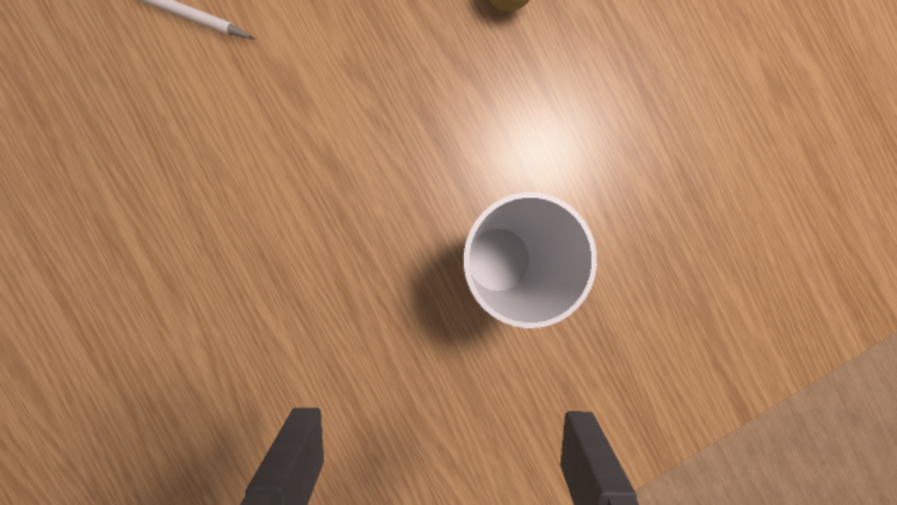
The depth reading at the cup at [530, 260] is 34.6 cm.
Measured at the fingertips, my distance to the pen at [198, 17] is 34.2 cm.
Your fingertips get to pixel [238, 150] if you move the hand 15.5 cm to the left, 9.7 cm up and 20.4 cm forward.
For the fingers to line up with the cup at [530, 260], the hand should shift 6.6 cm to the right.
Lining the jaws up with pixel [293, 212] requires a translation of 11.5 cm to the left and 5.1 cm up.
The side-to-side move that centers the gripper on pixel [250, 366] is 14.6 cm to the left.
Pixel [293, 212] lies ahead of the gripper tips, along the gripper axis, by 19.5 cm.
